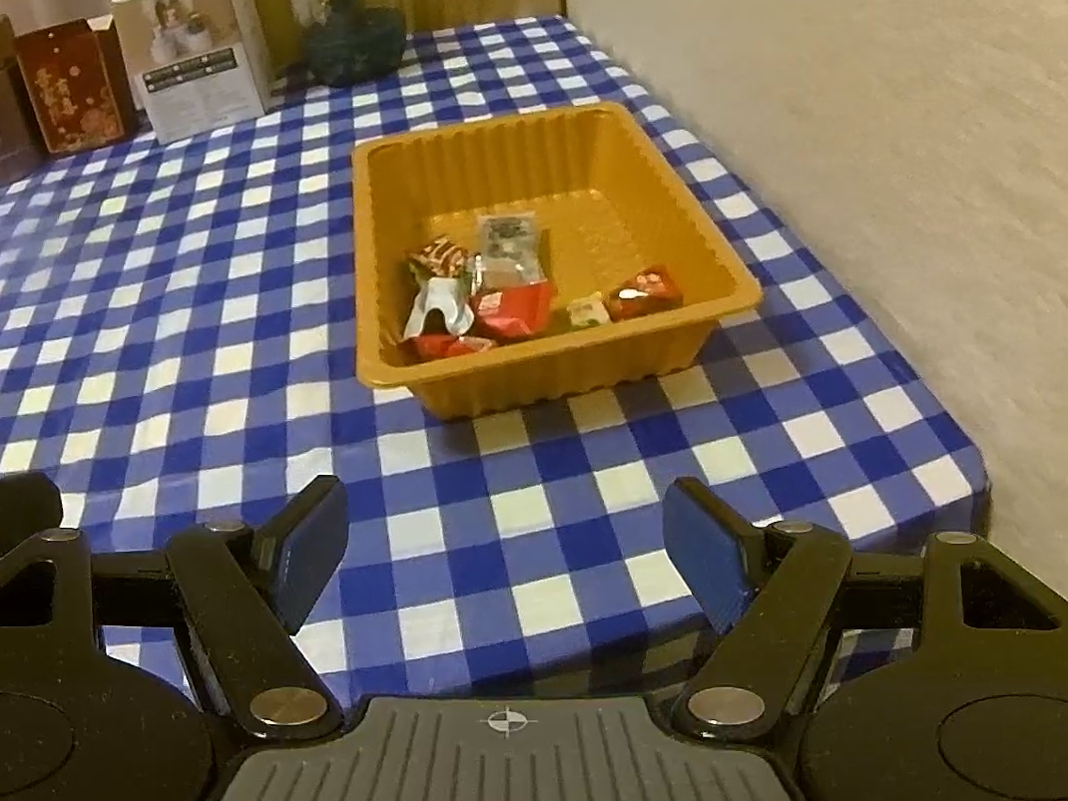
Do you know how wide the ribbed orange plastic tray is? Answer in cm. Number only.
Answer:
21.3
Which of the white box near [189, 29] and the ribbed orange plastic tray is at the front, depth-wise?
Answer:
ribbed orange plastic tray
